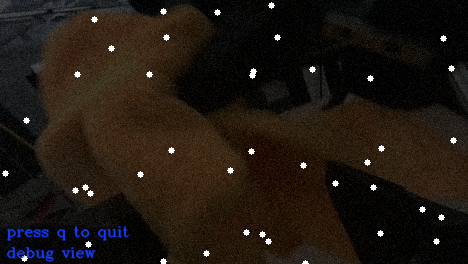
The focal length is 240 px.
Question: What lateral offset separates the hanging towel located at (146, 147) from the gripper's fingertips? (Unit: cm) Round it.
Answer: left by 4 cm

